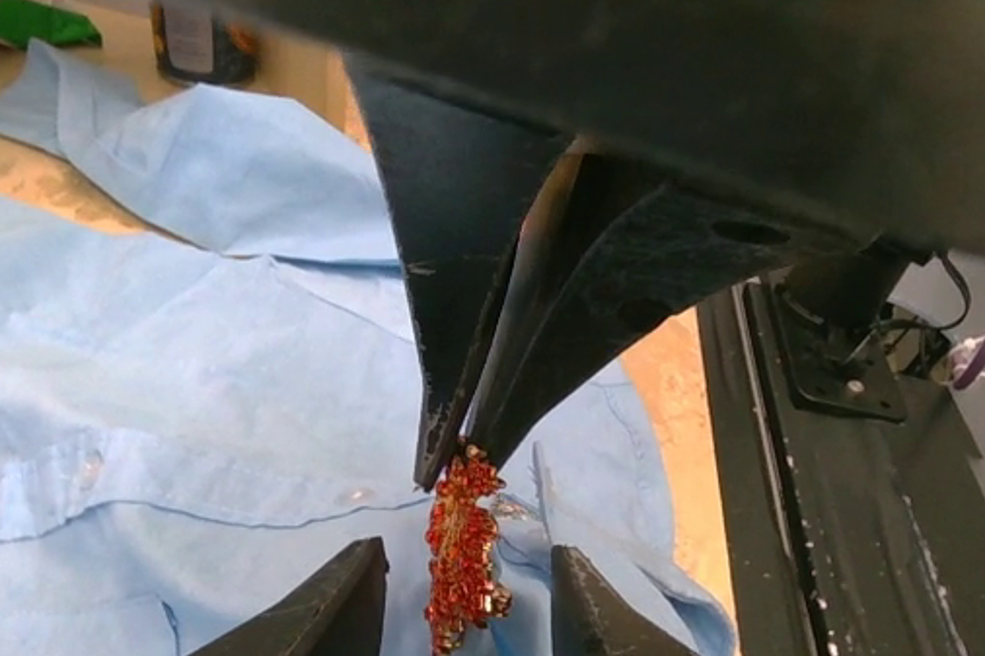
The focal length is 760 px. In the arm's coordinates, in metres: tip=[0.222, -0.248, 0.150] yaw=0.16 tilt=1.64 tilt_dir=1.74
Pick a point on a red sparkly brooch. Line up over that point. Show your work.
Red sparkly brooch: at (468, 596)
Where the gripper would land: (466, 557)
Offset right in the picture ≈ 0.000 m
Offset up in the picture ≈ -0.008 m
Picture right, in the arm's axes = (cos(yaw), sin(yaw)) = (cos(0.16), sin(0.16)) = (0.987, 0.159)
Picture up, in the arm's axes = (-sin(yaw), cos(yaw)) = (-0.159, 0.987)
Move = offset right × picture right + offset up × picture up = 0.000 × (0.987, 0.159) + (-0.008) × (-0.159, 0.987) = (0.001, -0.008) m
Target = tip + move = (0.222, -0.248) + (0.001, -0.008) = (0.223, -0.256) m
Distance to move = √(0.001² + (-0.008)²) = 0.008 m
Lined up before moving (within 0.02 m)? 0.008 < 0.02, so yes
